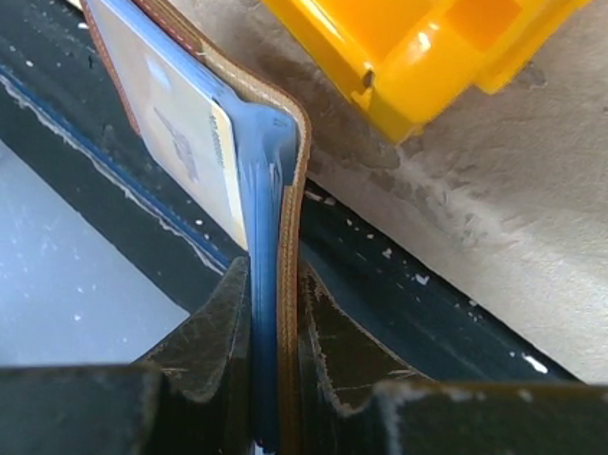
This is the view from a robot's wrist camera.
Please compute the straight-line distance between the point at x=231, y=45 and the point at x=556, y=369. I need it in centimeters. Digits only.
14.8
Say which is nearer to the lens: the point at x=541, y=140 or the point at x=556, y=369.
point at x=541, y=140
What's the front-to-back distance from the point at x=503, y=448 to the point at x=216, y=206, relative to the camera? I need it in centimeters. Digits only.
14.0
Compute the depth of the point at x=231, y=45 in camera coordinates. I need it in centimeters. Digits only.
19.3
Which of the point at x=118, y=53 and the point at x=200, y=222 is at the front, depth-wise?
point at x=118, y=53
